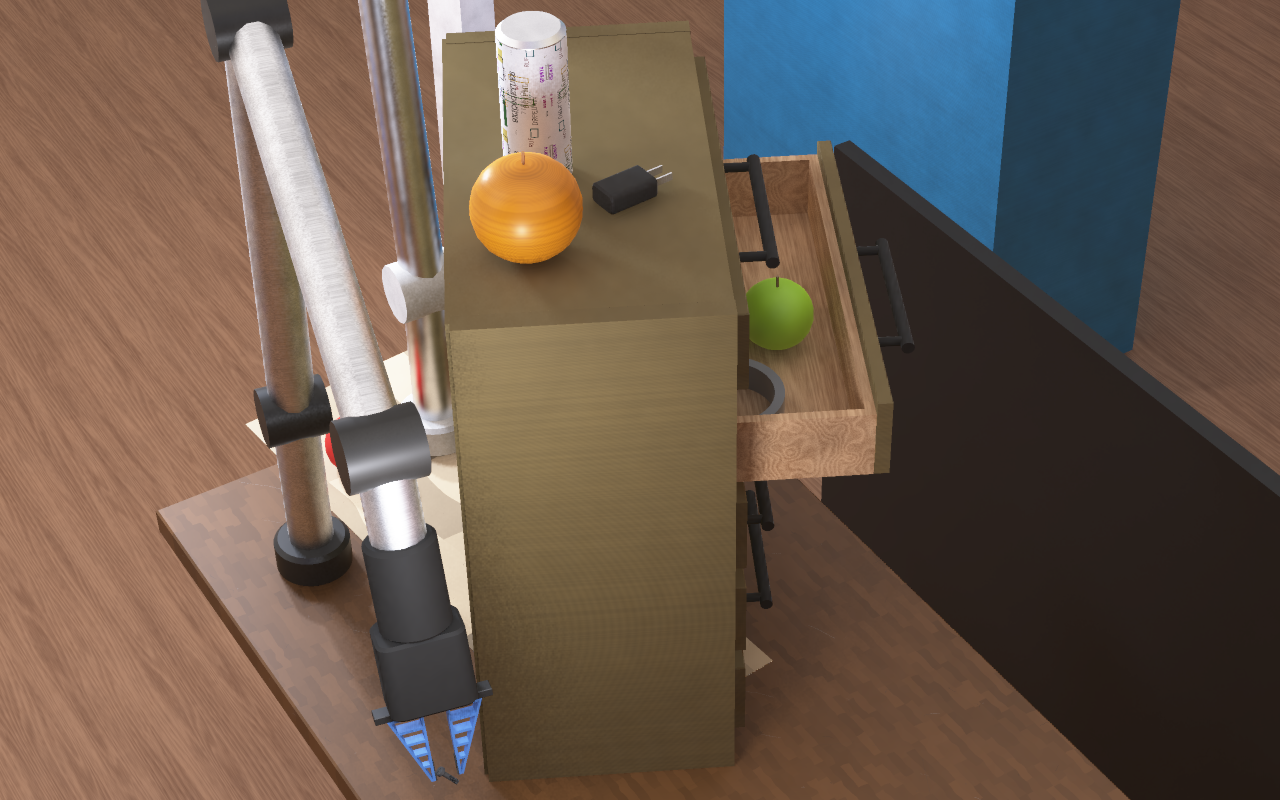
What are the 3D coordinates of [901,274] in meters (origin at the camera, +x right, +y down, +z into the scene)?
(0.274, -0.131, 2.516)

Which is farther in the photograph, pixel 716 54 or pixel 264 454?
pixel 716 54

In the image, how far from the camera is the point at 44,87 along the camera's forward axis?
4173 millimetres

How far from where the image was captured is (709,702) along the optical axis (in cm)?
197.7

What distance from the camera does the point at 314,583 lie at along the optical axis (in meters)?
2.20

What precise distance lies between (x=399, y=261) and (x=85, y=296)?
159.3 centimetres

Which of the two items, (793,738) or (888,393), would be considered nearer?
(888,393)

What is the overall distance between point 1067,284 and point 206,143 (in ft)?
4.93

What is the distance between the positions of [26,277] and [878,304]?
1676 mm

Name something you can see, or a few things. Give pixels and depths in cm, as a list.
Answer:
- plug (628, 188): 182.4 cm

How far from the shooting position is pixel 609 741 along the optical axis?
1998mm

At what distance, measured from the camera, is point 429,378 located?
7.553 ft

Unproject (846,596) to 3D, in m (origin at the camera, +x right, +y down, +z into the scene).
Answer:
(0.188, 0.179, 2.185)

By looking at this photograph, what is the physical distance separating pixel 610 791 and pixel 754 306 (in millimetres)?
423

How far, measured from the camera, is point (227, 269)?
12.280ft

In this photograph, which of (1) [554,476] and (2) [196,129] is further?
(2) [196,129]

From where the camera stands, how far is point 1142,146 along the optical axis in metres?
3.29

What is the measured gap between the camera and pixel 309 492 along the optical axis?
7.065 feet
